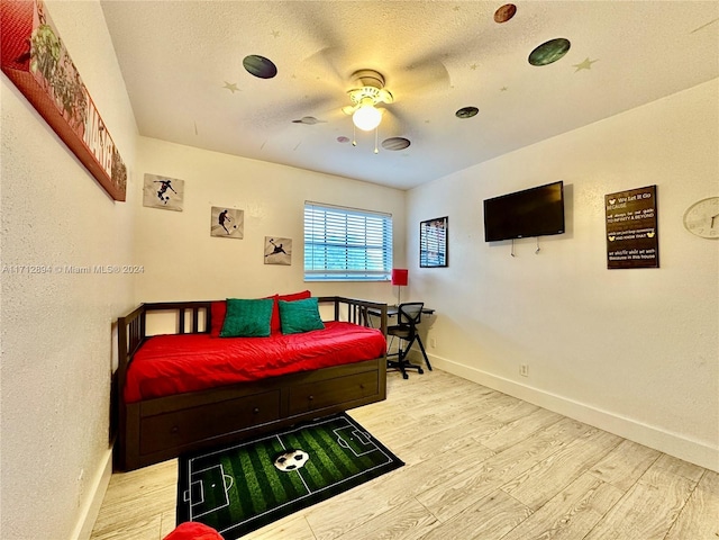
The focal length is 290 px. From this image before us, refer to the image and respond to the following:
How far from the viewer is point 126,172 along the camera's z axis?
2008 millimetres

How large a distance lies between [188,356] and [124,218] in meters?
1.09

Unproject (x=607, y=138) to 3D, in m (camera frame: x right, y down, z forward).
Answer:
(1.94, -1.02, 2.25)

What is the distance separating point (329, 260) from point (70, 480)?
2.83 m

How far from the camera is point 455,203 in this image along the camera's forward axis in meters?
3.51

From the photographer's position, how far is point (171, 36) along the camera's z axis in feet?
4.99

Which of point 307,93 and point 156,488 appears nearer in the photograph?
point 156,488

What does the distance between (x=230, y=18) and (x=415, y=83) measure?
1.09 m

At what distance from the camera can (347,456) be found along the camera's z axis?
6.18 ft

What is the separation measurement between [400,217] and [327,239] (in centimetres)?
123

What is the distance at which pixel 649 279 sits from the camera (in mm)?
2051

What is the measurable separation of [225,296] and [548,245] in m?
3.17

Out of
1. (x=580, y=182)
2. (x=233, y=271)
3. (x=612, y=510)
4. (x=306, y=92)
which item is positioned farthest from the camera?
(x=233, y=271)

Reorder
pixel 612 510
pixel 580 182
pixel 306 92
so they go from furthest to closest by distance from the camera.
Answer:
1. pixel 580 182
2. pixel 306 92
3. pixel 612 510

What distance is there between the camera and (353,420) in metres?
2.36

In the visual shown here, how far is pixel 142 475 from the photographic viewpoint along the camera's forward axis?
1.69 meters

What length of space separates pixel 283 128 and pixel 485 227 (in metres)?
2.23

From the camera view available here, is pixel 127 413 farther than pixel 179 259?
No

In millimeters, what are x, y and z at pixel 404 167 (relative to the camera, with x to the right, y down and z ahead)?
(528, -1192, 3336)

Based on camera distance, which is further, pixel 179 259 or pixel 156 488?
pixel 179 259

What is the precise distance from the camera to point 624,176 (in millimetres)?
2166

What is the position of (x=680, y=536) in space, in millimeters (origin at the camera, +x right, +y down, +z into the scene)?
(1487, 1232, 1334)

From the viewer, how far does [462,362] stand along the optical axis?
132 inches
